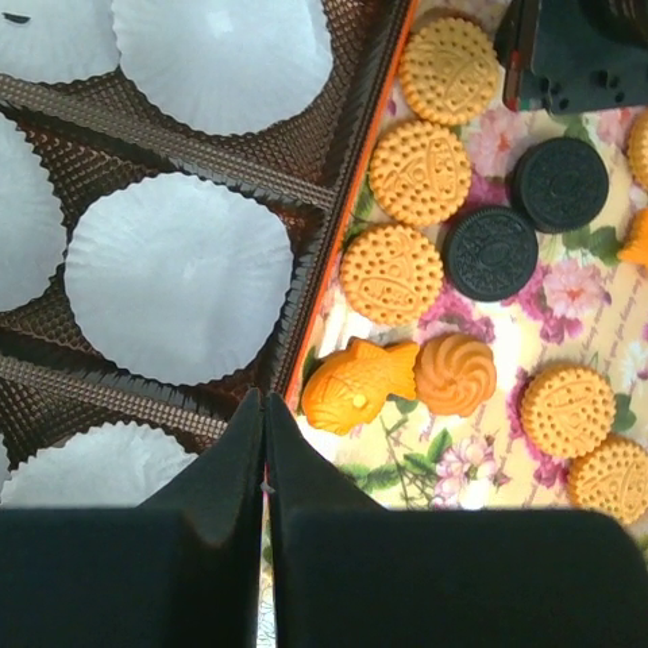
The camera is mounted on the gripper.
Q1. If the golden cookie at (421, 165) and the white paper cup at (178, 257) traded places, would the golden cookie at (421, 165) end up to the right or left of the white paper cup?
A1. left

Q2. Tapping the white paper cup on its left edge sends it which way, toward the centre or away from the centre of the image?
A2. toward the centre

